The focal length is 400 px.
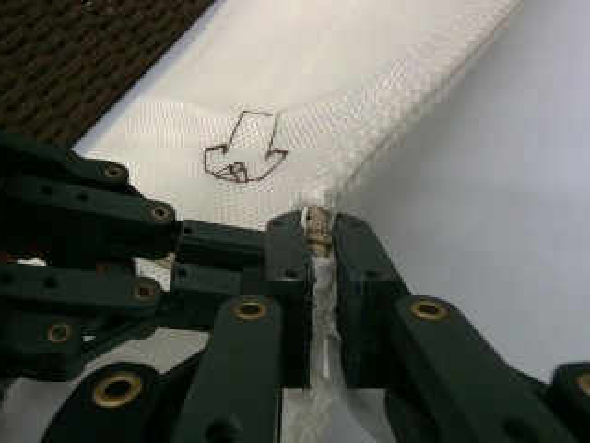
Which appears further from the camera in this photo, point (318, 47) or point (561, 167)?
point (318, 47)

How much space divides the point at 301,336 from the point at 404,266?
0.102 meters

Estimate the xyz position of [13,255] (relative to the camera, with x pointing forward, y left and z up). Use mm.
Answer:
(127, 92, -11)

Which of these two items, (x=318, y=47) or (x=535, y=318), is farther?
(x=318, y=47)

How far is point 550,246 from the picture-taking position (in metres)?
0.159

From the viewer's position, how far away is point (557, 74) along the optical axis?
21.2cm

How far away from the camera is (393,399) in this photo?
0.238ft

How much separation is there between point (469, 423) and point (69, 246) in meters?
0.126

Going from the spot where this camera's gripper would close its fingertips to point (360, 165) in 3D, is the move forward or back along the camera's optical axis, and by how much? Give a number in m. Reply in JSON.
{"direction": "forward", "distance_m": 0.021}

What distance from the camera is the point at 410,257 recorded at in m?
0.172

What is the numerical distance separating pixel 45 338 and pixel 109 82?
0.309 meters

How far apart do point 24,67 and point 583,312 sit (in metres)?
0.366

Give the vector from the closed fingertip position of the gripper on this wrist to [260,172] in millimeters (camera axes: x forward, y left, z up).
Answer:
(123, 25, 35)

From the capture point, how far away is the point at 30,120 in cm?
29.9

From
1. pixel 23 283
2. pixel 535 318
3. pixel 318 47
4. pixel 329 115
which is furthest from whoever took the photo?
pixel 318 47

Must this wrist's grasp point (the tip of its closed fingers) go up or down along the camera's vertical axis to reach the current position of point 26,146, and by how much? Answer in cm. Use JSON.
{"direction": "up", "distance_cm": 3.0}

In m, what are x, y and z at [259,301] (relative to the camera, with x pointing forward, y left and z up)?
(0.072, 0.007, -0.014)

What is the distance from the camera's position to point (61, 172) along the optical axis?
0.411ft

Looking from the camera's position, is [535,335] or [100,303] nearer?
[100,303]

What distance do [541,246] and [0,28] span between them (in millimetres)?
354

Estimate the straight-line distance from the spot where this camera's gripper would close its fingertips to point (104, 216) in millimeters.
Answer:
65

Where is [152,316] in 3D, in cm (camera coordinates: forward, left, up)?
(11.3, 4.1, -2.7)

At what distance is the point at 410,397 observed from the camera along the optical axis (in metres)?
0.066

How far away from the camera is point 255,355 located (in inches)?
2.29

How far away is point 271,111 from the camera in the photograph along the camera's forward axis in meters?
0.270

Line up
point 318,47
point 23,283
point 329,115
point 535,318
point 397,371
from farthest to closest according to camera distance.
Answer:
point 318,47 → point 329,115 → point 535,318 → point 23,283 → point 397,371
